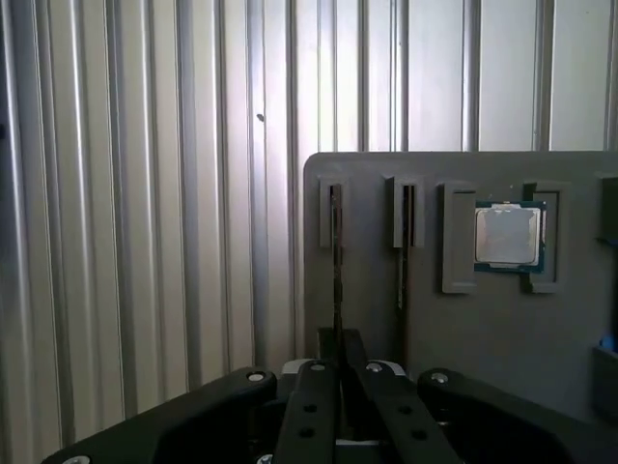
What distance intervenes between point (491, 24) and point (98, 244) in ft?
0.826

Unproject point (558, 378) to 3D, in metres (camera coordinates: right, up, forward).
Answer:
(0.138, -0.079, 0.210)

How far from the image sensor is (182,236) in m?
0.219

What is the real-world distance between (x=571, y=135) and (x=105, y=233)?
26.8cm

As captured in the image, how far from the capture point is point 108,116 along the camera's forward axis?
21.5 cm

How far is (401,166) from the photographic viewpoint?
0.203 m

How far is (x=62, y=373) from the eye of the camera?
22.8cm

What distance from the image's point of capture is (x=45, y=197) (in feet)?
0.719

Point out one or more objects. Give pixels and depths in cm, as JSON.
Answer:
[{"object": "ribbed metal worktop", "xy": [145, 193], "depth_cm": 21.7}, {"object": "grey holder plate", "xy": [503, 338], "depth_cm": 20.9}, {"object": "ram", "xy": [335, 251], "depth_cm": 19.8}, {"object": "processor chip", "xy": [509, 237], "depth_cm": 19.8}]

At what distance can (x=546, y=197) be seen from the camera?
196 millimetres

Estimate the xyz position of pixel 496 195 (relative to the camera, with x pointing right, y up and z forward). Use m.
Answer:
(0.100, 0.022, 0.203)

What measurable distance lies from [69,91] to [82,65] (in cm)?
1.7

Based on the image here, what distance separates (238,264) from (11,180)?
14.0 cm

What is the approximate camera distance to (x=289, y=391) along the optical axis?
10.9 cm

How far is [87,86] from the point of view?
214 millimetres

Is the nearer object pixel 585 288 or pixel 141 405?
pixel 585 288
